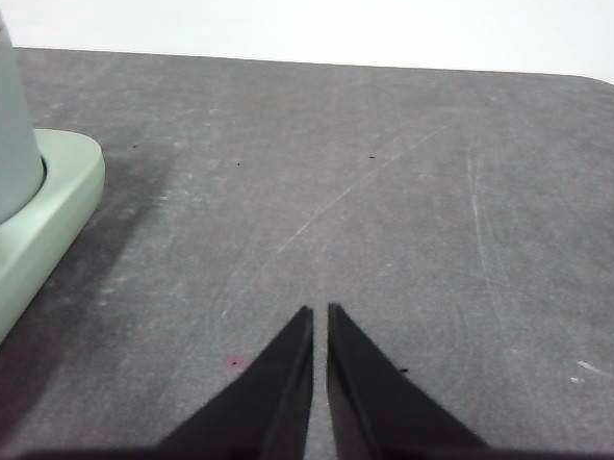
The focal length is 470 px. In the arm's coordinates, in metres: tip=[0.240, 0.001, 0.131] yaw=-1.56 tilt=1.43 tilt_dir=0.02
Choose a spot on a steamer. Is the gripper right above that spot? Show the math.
Steamer: pixel (0, 126)
Spot straight below the gripper: below the picture
Error right in the picture ~ -0.161 m
Error up in the picture ~ 0.132 m
Picture right, in the arm's axes = (cos(yaw), sin(yaw)) = (cos(-1.56), sin(-1.56)) = (0.011, -1.000)
Picture up, in the arm's axes = (-sin(yaw), cos(yaw)) = (1.000, 0.011)
Move = error right * picture right + error up * picture up = -0.161 * (0.011, -1.000) + 0.132 * (1.000, 0.011) = (0.130, 0.162) m
Target = tip + move = (0.240, 0.001) + (0.130, 0.162) = (0.370, 0.163) m
Length of the move = sqrt(0.130**2 + 0.162**2) = 0.208 m
Lined up (within 0.02 m)? 0.208 >= 0.02, so no
